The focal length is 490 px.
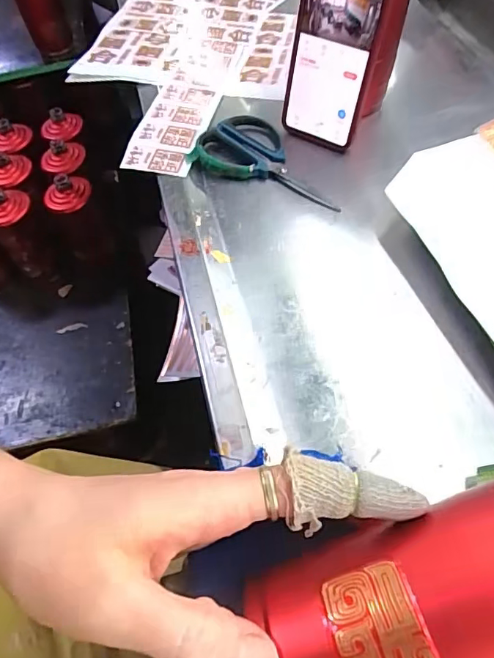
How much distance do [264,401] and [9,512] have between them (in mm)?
188

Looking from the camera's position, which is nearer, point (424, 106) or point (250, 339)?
point (250, 339)

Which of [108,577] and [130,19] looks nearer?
[108,577]

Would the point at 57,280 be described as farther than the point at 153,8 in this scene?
Yes

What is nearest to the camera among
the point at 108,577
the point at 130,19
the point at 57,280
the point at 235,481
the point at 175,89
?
the point at 108,577

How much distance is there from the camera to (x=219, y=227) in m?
0.45

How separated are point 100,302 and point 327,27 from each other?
635 millimetres

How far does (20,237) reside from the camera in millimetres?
801

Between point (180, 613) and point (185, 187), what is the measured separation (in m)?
0.39

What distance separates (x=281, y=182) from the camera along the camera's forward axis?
47.0 centimetres

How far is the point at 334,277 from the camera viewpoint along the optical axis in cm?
40.8

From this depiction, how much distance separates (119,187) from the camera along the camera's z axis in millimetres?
1089

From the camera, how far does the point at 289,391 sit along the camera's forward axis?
13.87 inches

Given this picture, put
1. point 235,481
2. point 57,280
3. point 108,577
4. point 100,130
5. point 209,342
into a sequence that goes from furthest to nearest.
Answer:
point 100,130, point 57,280, point 209,342, point 235,481, point 108,577

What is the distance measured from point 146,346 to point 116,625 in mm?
806

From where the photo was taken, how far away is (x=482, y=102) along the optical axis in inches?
21.62

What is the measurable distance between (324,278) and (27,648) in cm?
32.3

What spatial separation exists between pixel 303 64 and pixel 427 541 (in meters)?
0.44

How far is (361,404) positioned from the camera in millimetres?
351

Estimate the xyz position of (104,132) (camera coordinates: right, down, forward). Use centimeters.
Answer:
(-30.4, -42.0, 102.5)

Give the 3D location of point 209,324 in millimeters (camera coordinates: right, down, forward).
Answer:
(-29, -4, 378)

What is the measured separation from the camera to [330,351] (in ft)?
1.22

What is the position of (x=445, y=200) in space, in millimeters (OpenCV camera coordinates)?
(168, -109, 407)
